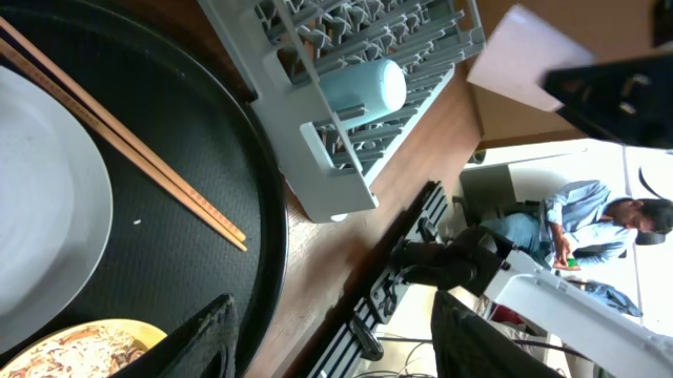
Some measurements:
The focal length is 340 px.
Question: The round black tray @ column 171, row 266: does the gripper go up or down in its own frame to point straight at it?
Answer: For pointing at the round black tray @ column 171, row 266, the required vertical shift in the end effector's frame is down.

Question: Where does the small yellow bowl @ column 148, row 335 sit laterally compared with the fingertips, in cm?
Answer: I need to move sideways to line up with the small yellow bowl @ column 148, row 335, and the move is 14.3 cm left.

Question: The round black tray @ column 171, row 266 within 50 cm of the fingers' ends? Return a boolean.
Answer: True

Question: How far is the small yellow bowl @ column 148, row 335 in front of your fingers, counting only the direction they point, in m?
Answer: The along-axis distance from the fingertips to the small yellow bowl @ column 148, row 335 works out to 0.112 m.

